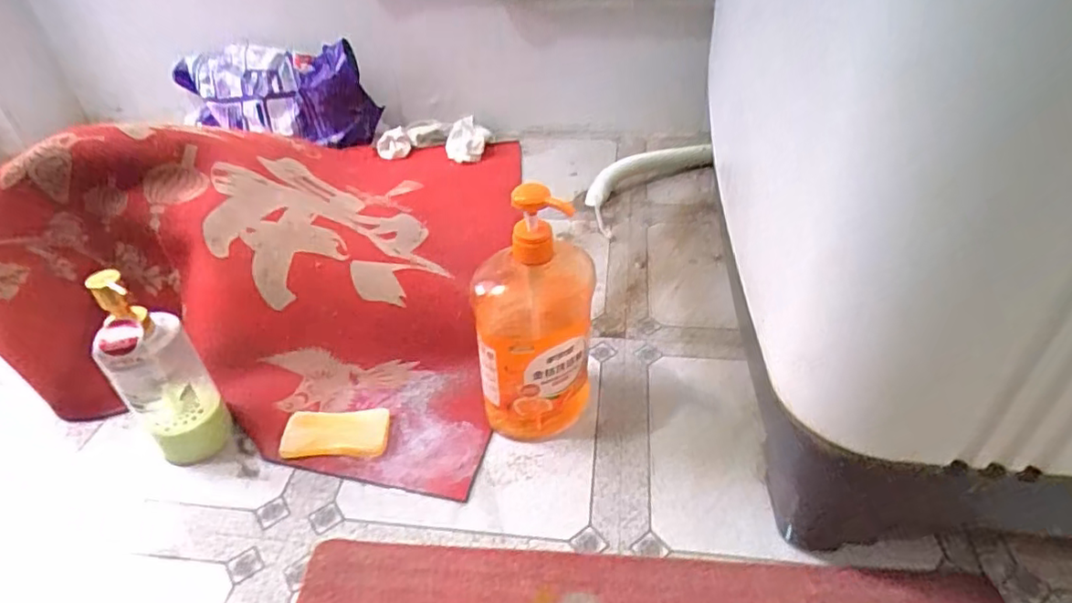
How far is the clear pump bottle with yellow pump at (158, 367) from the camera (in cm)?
58.7
